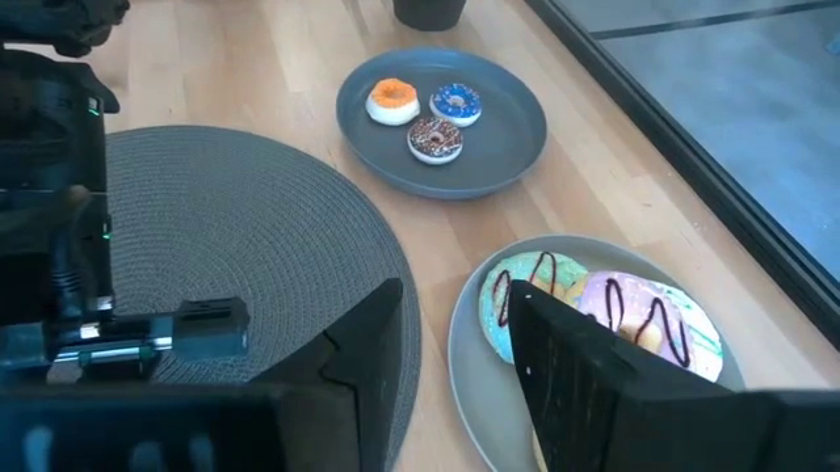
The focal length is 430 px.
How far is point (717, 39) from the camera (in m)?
2.266
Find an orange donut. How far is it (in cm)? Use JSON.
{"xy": [395, 93], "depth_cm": 39.1}
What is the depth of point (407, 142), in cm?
38.7
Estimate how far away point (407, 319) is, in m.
0.294
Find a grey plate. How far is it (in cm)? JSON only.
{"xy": [505, 137], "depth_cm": 40.5}
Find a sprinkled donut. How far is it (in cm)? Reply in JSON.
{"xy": [436, 139], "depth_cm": 37.2}
